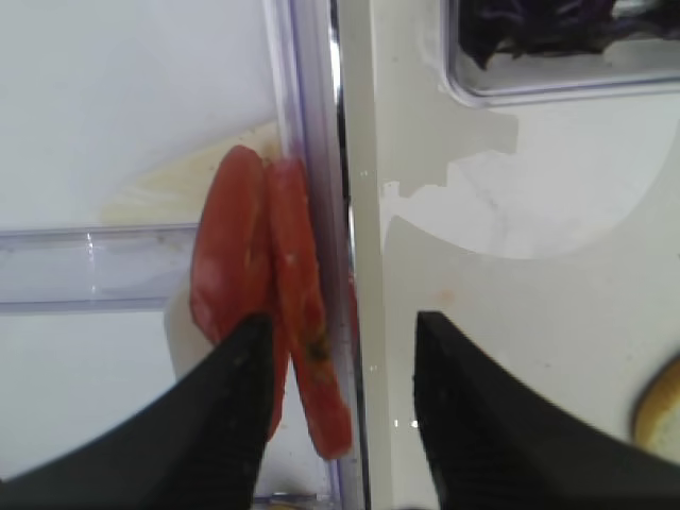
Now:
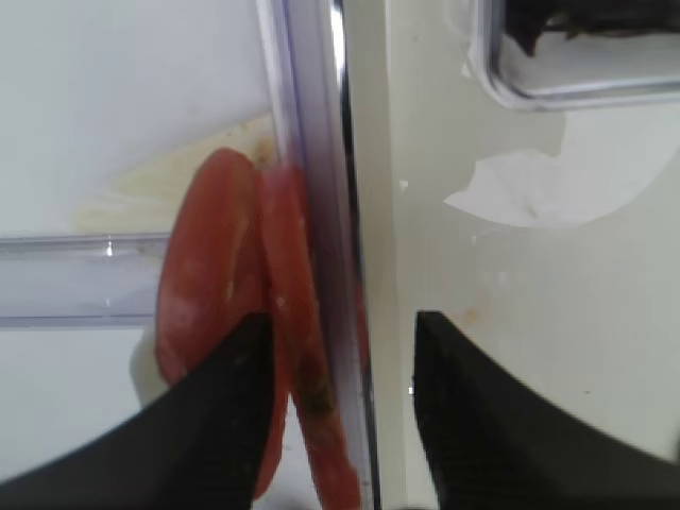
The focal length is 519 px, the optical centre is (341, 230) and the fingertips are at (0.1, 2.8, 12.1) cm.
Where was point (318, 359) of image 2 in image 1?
[318, 306]
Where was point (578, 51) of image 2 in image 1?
[522, 66]
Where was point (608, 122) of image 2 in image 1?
[552, 125]
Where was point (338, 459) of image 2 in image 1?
[333, 399]
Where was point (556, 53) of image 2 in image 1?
[505, 68]
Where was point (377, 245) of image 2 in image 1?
[366, 234]
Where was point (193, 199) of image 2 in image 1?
[219, 184]
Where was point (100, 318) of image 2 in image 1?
[122, 301]
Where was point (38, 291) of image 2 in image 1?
[65, 277]
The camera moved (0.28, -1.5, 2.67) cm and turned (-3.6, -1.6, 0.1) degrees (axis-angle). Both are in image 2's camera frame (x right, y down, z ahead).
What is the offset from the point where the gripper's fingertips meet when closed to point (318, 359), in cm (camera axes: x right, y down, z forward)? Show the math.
Same point in image 1: (318, 306)
Lens distortion: small
Corrected for the turn = (318, 306) rotated by (3.6, 1.6, -0.1) degrees = (333, 273)
Disparity in y = 273 − 359 = -86 px
Pixels from centre = 273 − 230 = 43 px
Depth = (focal length × move down − pixels from centre × move ahead) ÷ disparity = (519 × (-1.5) − 43 × 2.67) ÷ (-86) = (-778.5 − 114.81) ÷ (-86) = -893.31 ÷ (-86) = 10.4 cm
Right of the camera = (x − centre x) × depth ÷ focal length = (318 − 341) × 10.4 ÷ 519 = -0.5 cm
Down from the camera = (y − centre y) × depth ÷ focal length = (359 − 230) × 10.4 ÷ 519 = 2.6 cm
Offset = (right, down, depth) − fingertips = (-0.5, 2.6, 10.4) − (0.1, 2.8, 12.1) = (-0.6, -0.2, -1.7) cm
Would closing now pinch that exact spot? yes
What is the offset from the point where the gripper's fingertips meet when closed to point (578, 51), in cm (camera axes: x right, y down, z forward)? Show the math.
Same point in image 1: (522, 66)
Lens distortion: small
Corrected for the turn = (522, 66) rotated by (3.6, 1.6, -0.1) degrees = (542, 27)
Disparity in x = 542 − 578 = -36 px
Pixels from centre = 542 − 341 = 201 px
Depth = (focal length × move right − pixels from centre × move ahead) ÷ disparity = (519 × 0.28 − 201 × 2.67) ÷ (-36) = (145.32 − 536.67) ÷ (-36) = -391.35 ÷ (-36) = 10.9 cm
Right of the camera = (x − centre x) × depth ÷ focal length = (578 − 341) × 10.9 ÷ 519 = 5.0 cm
Down from the camera = (y − centre y) × depth ÷ focal length = (51 − 230) × 10.9 ÷ 519 = -3.8 cm
Offset = (right, down, depth) − fingertips = (5.0, -3.8, 10.9) − (0.1, 2.8, 12.1) = (4.9, -6.6, -1.2) cm
Would closing now pinch that exact spot? no
